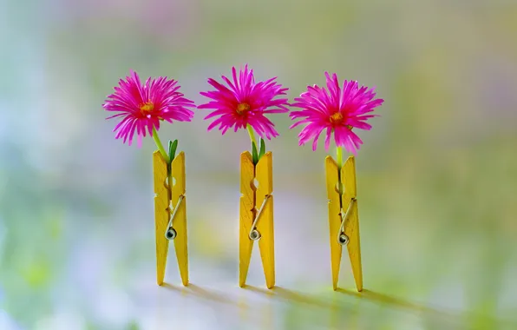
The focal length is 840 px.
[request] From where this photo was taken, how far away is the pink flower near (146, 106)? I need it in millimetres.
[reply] The camera is 449 mm from the pink flower near (146, 106).
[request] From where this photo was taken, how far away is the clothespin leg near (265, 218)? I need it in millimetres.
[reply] The camera is 451 mm from the clothespin leg near (265, 218).
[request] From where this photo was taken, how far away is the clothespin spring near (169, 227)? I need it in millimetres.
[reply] The camera is 456 mm from the clothespin spring near (169, 227).
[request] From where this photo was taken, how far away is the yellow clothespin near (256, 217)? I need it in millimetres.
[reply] The camera is 450 mm from the yellow clothespin near (256, 217).
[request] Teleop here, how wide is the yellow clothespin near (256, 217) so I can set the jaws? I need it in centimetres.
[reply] Just about 1.7 cm.
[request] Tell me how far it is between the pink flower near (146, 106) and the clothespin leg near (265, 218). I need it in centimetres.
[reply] My estimate is 8.7 cm.
